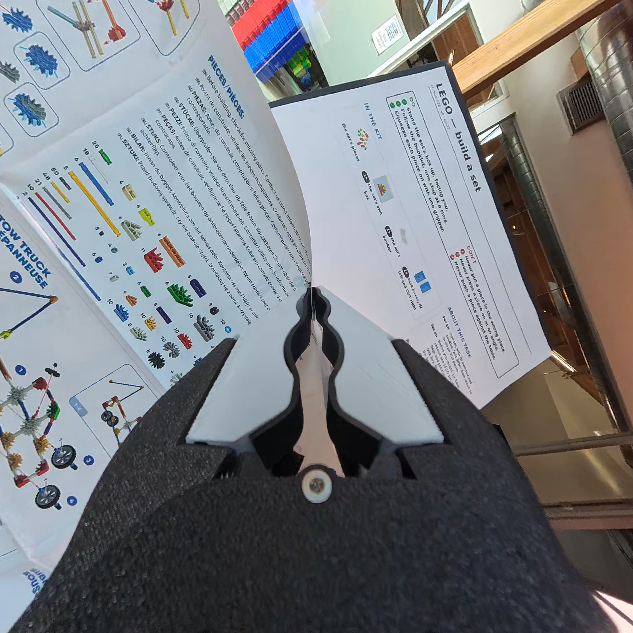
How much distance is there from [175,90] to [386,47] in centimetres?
404.6

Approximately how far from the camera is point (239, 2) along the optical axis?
3.566 meters

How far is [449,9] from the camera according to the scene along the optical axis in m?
2.867

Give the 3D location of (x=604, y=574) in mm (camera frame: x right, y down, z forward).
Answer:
(3608, 3236, 3331)

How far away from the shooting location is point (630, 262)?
257.7cm

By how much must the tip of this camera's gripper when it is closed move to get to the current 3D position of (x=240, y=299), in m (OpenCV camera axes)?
(-0.052, 0.003, 0.029)

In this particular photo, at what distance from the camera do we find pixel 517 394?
328.5 cm

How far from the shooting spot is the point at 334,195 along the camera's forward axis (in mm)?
195

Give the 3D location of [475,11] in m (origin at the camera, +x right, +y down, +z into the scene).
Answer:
(1.536, -2.942, 2.558)

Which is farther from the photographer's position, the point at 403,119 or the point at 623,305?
the point at 623,305

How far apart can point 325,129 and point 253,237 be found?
99 mm

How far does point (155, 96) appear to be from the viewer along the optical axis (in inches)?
6.02

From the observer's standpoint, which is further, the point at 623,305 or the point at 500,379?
the point at 623,305

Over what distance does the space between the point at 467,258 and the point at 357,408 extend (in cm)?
21.5

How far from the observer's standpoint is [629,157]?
184.5cm

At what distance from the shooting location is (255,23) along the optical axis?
3.672 meters

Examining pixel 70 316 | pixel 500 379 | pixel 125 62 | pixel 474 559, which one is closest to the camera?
pixel 474 559

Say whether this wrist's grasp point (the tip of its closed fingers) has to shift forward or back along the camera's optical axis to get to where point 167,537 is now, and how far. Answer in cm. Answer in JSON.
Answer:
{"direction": "back", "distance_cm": 10.8}

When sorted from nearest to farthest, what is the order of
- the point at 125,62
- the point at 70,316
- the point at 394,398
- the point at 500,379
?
the point at 394,398
the point at 125,62
the point at 70,316
the point at 500,379

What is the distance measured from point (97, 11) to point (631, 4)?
3098mm

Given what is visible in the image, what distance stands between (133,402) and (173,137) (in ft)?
0.574

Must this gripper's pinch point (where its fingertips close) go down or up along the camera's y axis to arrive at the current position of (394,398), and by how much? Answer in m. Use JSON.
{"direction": "down", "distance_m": 0.038}

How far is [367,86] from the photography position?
0.672 feet

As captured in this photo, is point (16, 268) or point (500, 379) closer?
point (16, 268)

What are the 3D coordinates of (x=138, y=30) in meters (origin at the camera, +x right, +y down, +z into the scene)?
(-0.097, -0.156, 0.145)

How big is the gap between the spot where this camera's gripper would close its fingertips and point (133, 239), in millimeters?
122

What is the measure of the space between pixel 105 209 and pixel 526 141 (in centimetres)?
378.4
